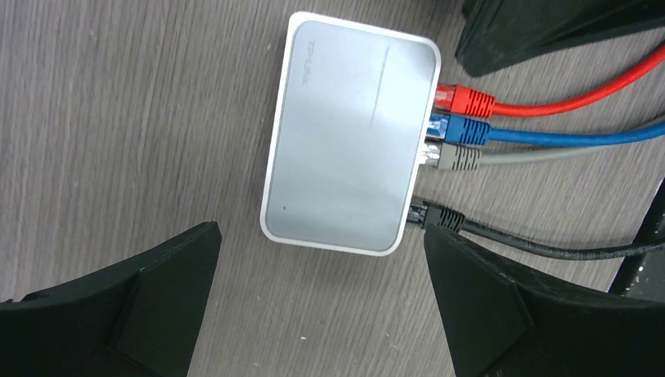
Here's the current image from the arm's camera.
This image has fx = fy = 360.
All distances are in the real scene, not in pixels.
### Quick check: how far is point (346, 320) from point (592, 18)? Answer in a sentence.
It comes to 7.0 inches.

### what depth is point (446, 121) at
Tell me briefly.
Somewhere near 6.8 inches.

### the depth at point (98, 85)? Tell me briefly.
Roughly 6.6 inches from the viewpoint.

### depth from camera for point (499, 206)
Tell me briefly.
7.9 inches from the camera.

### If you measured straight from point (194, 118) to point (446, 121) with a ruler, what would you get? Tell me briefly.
roughly 4.9 inches

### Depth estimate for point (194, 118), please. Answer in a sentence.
It's about 6.9 inches away.

